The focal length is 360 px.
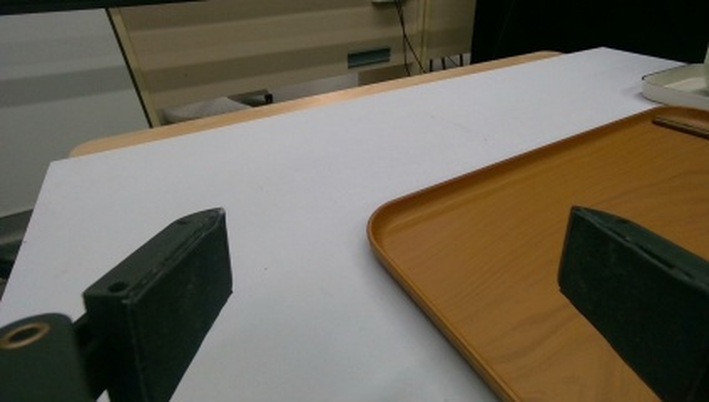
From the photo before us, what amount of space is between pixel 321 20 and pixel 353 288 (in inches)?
54.16

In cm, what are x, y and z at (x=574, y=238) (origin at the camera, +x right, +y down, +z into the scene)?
(5.5, 0.9, 9.1)

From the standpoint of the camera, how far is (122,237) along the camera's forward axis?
23.6cm

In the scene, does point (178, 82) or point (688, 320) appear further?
point (178, 82)

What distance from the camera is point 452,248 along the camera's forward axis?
0.215 m

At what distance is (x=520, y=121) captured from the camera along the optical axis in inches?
14.65

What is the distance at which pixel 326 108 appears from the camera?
42.0cm

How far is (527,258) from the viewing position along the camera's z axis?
0.206 m

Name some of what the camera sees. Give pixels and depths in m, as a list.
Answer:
- large wooden tray [542,193]: 0.258 m

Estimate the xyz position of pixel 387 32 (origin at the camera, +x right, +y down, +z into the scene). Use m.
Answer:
(0.132, -0.696, 1.497)

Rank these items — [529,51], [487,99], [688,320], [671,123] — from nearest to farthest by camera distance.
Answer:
[688,320], [671,123], [487,99], [529,51]

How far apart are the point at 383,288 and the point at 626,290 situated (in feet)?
0.426

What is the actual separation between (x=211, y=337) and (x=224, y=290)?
3.91 inches

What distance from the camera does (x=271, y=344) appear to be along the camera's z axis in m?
0.169

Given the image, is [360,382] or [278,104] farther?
[278,104]

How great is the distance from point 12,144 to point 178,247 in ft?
4.639

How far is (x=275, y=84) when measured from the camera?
55.73 inches

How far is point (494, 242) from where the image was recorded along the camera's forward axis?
0.718ft
